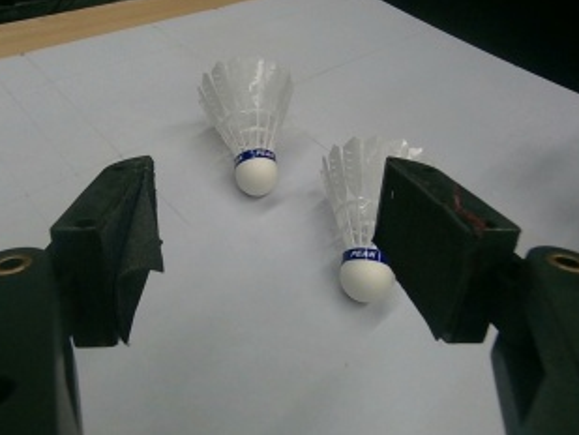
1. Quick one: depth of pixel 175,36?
36.7 centimetres.
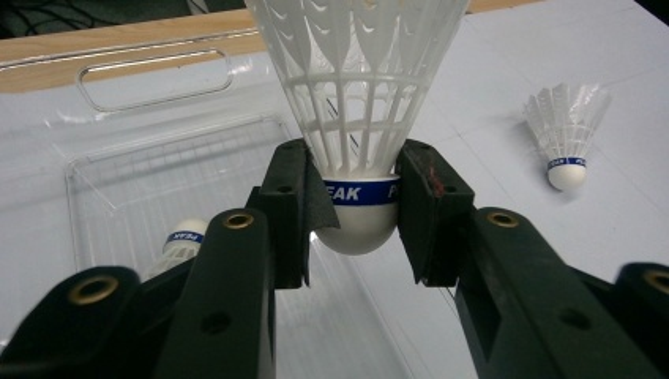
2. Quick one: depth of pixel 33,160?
22.8 centimetres.
